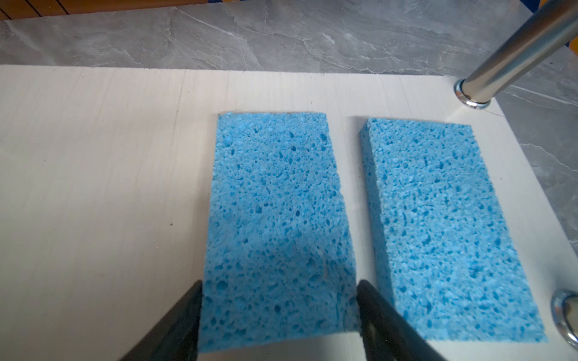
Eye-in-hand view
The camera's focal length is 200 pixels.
To keep the metal post at pixel (516, 52) in view, which half of the photo should you cover, the right or left?
Answer: Left.
Would sliding the blue sponge at pixel (278, 202) a little rightward in the image bring it nearer to the metal post at pixel (516, 52)?
Answer: Yes.
If fog creeps into the image from the bottom edge, which of the metal post at pixel (516, 52) or the blue sponge at pixel (278, 202) is swallowed first?
Answer: The blue sponge.
